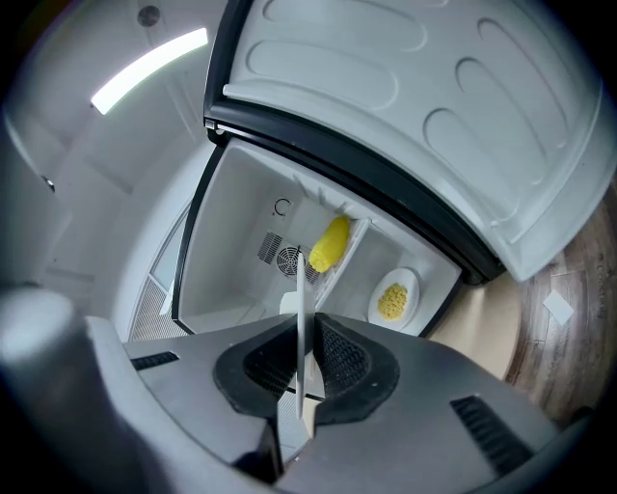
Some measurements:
Compare point (x=381, y=322) with point (x=226, y=190): which one is closer to the camera?
Answer: point (x=226, y=190)
Compare point (x=204, y=288) with point (x=183, y=244): which one is closer to the camera?
Answer: point (x=183, y=244)
Compare point (x=291, y=220) with point (x=397, y=157): which one is closer to the camera?
Answer: point (x=397, y=157)
